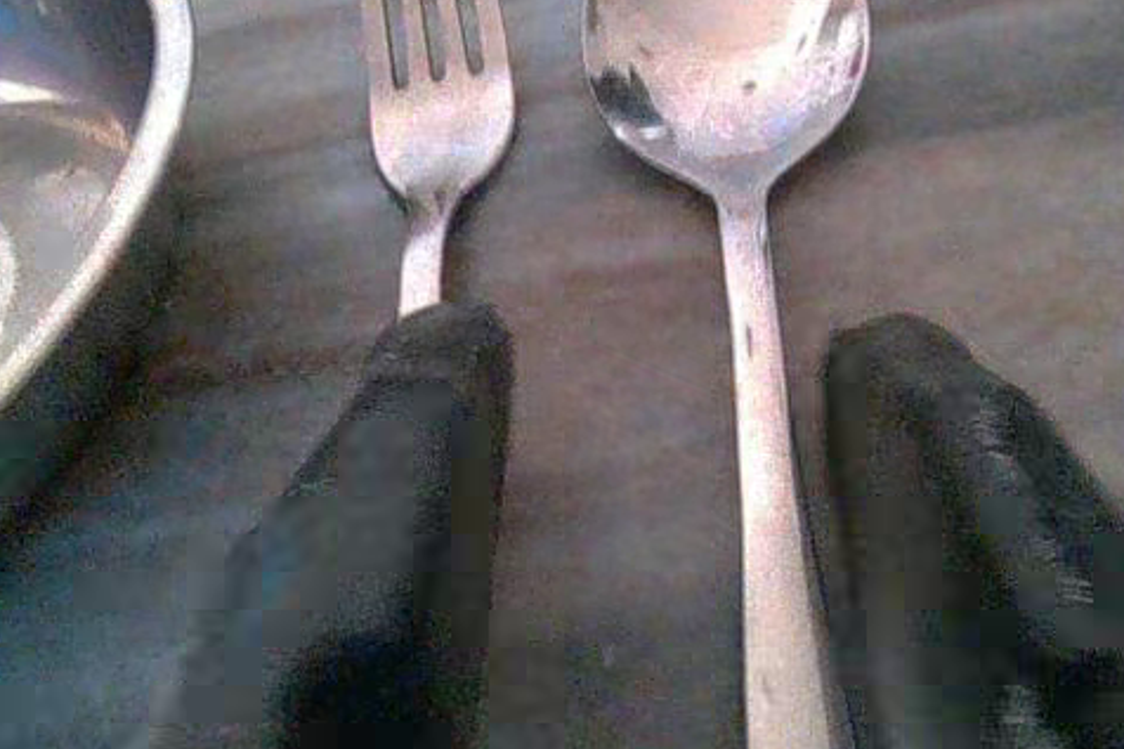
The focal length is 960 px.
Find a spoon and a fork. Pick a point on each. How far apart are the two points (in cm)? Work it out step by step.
Spoon: at (723, 41), depth ≈ 14.6 cm
Fork: at (440, 105), depth ≈ 14.8 cm
Offset across the image ≈ 4.4 cm
Depth offset = 14.8 - 14.6 = 0.2 cm
Distance = √(offset across the image² + depth offset²) = √(4.4² + 0.2²) = 4.4 cm
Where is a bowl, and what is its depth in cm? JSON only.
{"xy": [1, 53], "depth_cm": 16.3}
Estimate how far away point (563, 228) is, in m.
0.131
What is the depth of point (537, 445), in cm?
11.1
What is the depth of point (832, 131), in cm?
14.0
